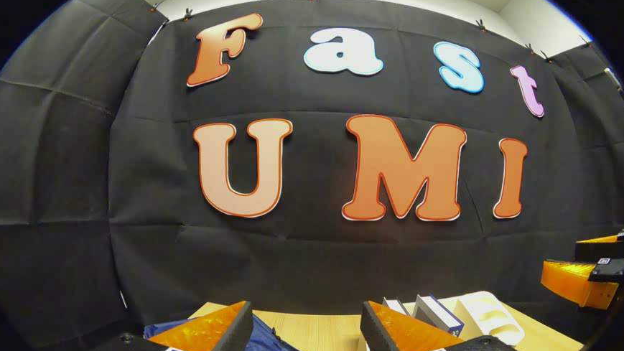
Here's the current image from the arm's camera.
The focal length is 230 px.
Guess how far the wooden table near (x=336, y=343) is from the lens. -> The depth is 47.9 cm.
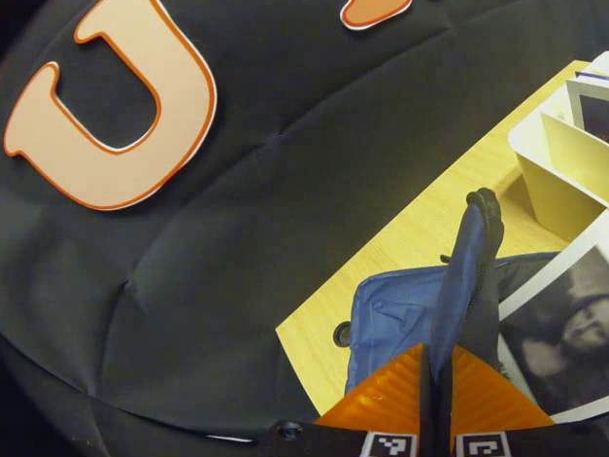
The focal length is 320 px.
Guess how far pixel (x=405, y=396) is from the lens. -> The depth is 9.0 cm.
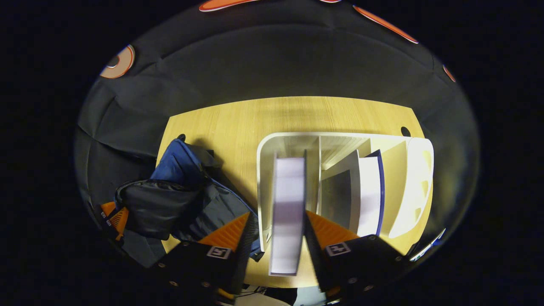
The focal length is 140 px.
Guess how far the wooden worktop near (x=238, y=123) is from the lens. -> The depth is 40.7 cm.
